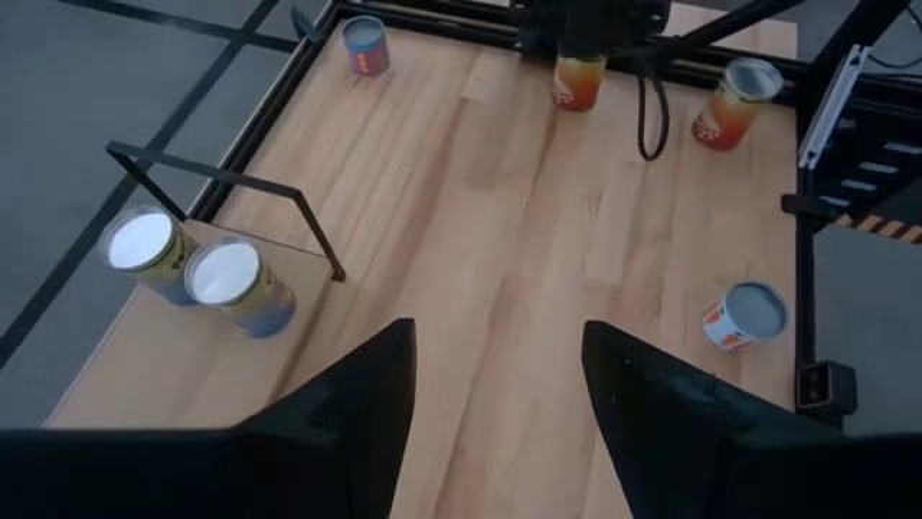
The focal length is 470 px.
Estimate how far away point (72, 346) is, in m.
1.409
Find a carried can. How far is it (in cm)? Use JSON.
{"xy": [744, 322], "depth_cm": 48.1}
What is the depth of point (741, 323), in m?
0.480
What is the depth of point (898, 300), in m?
1.430
